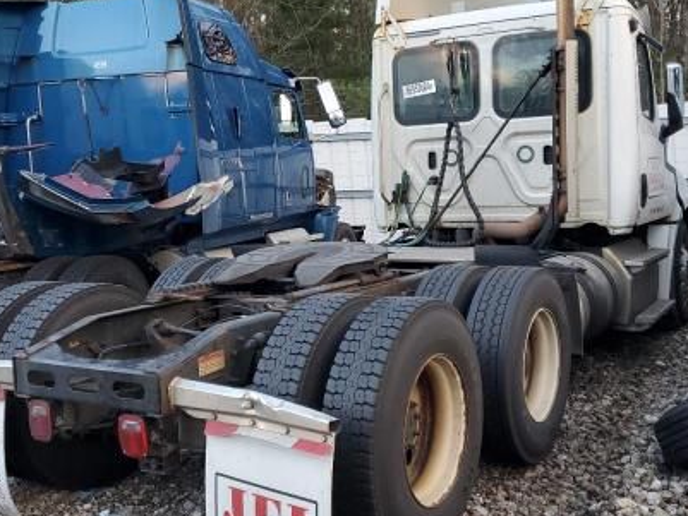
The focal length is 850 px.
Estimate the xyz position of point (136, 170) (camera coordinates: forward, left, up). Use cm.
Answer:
(643, 156, 66)

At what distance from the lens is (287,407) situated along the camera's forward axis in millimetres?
2554

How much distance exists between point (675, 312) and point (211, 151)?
13.5 feet

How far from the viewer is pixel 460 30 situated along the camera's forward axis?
6.30m

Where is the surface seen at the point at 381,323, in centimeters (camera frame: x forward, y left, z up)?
(300, -13, -23)

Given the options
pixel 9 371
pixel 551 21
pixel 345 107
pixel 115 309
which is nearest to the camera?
pixel 9 371

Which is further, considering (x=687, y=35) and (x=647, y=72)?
(x=687, y=35)

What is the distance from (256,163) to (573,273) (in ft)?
10.9

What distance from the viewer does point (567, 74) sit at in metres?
5.51

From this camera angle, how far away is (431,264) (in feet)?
17.9

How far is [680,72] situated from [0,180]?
5508 millimetres

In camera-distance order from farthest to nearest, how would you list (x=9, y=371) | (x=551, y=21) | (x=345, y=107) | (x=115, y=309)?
(x=345, y=107) → (x=551, y=21) → (x=115, y=309) → (x=9, y=371)

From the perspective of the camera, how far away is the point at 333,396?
112 inches

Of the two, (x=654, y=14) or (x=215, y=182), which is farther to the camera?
(x=654, y=14)

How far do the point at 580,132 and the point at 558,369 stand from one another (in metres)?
2.26

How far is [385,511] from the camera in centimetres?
282

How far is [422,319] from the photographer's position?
308 centimetres

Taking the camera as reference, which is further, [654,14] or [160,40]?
[654,14]

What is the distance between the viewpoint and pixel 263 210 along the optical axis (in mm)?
7629

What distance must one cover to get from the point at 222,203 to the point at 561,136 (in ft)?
8.88

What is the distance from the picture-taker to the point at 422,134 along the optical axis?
259 inches

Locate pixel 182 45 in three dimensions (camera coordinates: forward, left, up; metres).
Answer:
(6.49, 1.23, 1.63)

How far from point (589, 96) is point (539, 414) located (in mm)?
2721
